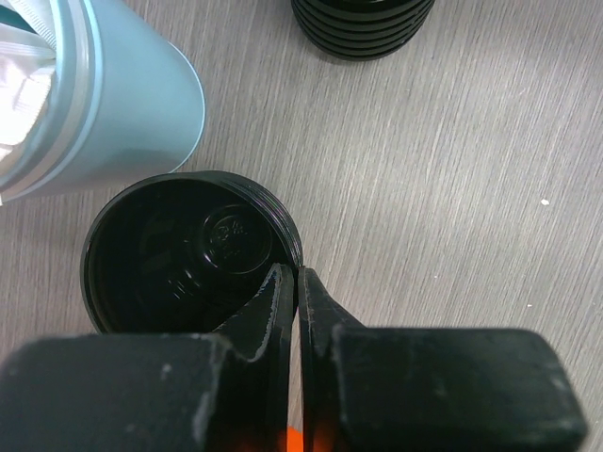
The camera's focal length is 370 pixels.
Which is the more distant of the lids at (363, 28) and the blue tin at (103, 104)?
The lids.
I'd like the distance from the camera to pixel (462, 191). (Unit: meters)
0.270 meters.
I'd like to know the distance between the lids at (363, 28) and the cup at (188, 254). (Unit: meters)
0.156 meters.
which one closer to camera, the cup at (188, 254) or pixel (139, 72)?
Pixel (139, 72).
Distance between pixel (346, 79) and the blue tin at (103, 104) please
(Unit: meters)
0.171 meters.
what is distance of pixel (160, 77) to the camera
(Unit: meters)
0.187 meters.
